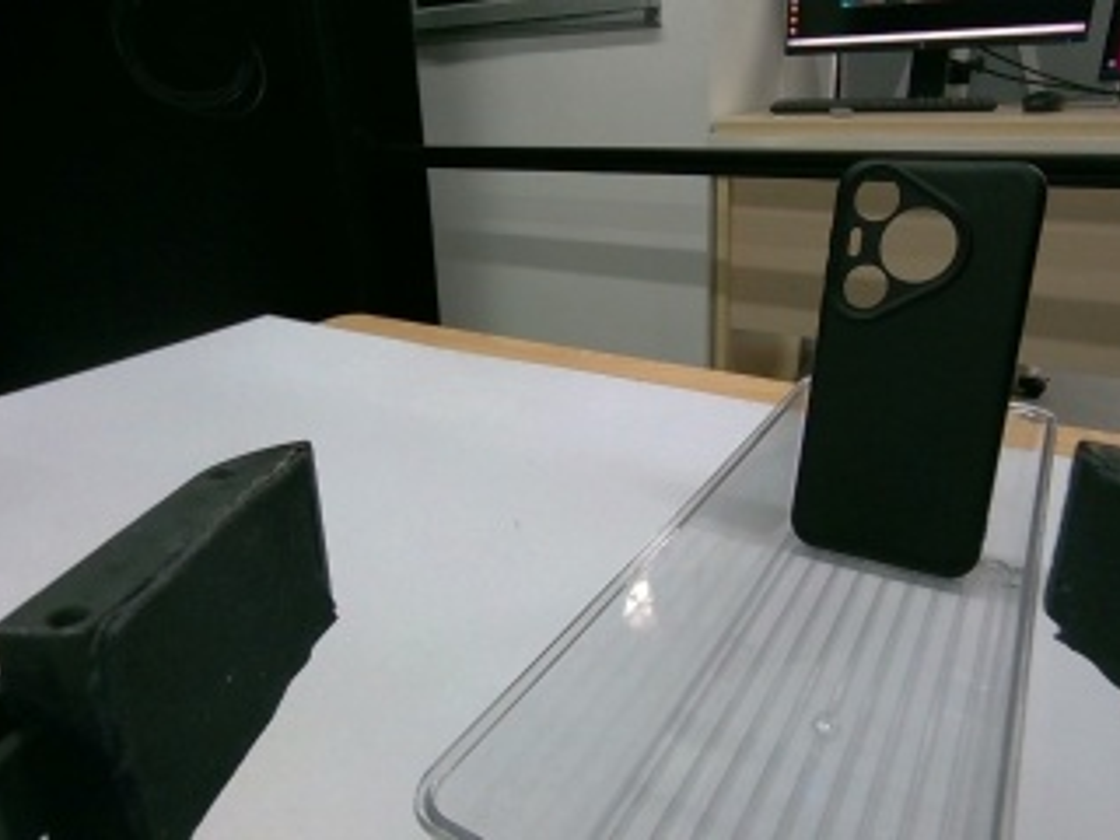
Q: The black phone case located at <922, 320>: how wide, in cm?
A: ~7.6 cm
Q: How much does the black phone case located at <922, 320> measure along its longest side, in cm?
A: ~16.3 cm
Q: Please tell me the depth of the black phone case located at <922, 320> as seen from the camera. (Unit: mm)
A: ~301 mm
